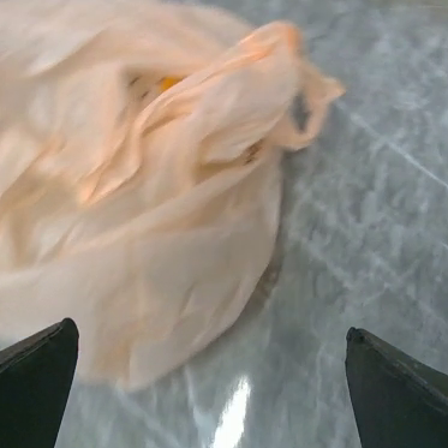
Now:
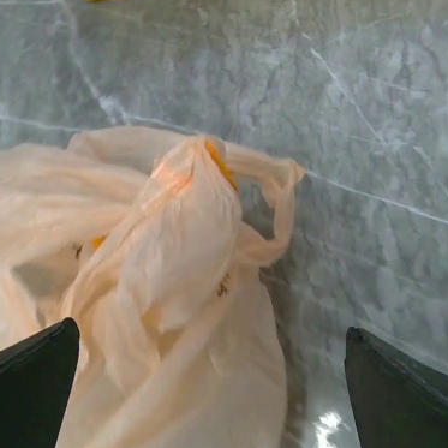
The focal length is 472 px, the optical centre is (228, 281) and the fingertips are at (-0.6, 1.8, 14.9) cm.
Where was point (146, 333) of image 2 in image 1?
[196, 158]
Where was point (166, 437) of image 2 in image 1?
[186, 236]
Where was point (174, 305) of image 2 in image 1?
[227, 142]
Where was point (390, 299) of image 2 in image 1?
[368, 217]
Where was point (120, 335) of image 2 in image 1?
[173, 155]
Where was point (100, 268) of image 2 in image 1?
[178, 96]
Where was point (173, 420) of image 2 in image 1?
[193, 228]
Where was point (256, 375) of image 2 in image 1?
[257, 226]
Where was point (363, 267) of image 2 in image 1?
[356, 187]
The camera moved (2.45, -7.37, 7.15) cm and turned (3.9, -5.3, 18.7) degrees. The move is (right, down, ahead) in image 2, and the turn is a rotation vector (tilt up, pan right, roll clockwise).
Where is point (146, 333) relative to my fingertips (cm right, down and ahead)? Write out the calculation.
Match in image 1: (196, 158)
Lens distortion: small
With the camera's turn undone = (196, 158) rotated by (-3.9, 5.3, -18.7) degrees = (207, 201)
Parallax in y = 201 - 333 = -132 px
Pixels from centre = 201 - 281 = -80 px
Depth = (focal length · move down - pixels from centre · move ahead) / parallax = (472 · (-7.37) - (-80) · 7.15) / (-132) = (-3478.64 - (-572)) / (-132) = -2906.64 / (-132) = 22.0 cm
Right of the camera = (x - centre x) · depth / focal length = (146 - 228) · 22.0 / 472 = -3.8 cm
Down from the camera = (y - centre y) · depth / focal length = (333 - 281) · 22.0 / 472 = 2.4 cm
From the fingertips = (right, down, depth) - fingertips = (-3.8, 2.4, 22.0) - (-0.6, 1.8, 14.9) = (-3.2, 0.6, 7.1) cm
Between the fingers? no
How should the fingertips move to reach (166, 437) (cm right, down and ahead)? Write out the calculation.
Match in image 1: (186, 236)
Lens distortion: small
With the camera's turn undone = (186, 236) rotated by (-3.9, 5.3, -18.7) degrees = (222, 277)
Parallax in y = 277 - 437 = -160 px
Pixels from centre = 277 - 281 = -4 px
Depth = (focal length · move down - pixels from centre · move ahead) / parallax = (472 · (-7.37) - (-4) · 7.15) / (-160) = (-3478.64 - (-28.6)) / (-160) = -3450.04 / (-160) = 21.6 cm
Right of the camera = (x - centre x) · depth / focal length = (166 - 228) · 21.6 / 472 = -2.8 cm
Down from the camera = (y - centre y) · depth / focal length = (437 - 281) · 21.6 / 472 = 7.1 cm
From the fingertips = (right, down, depth) - fingertips = (-2.8, 7.1, 21.6) - (-0.6, 1.8, 14.9) = (-2.2, 5.3, 6.7) cm
Between the fingers? no
